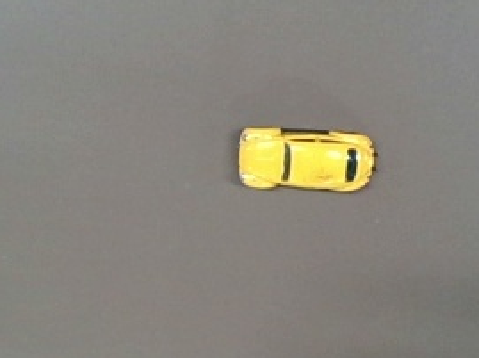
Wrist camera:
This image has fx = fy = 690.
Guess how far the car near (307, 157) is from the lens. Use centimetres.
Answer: Approximately 52.4 centimetres.
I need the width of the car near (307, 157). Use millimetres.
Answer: That'd be about 42 millimetres.
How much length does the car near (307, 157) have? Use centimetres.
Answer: Looks like 10.6 centimetres.
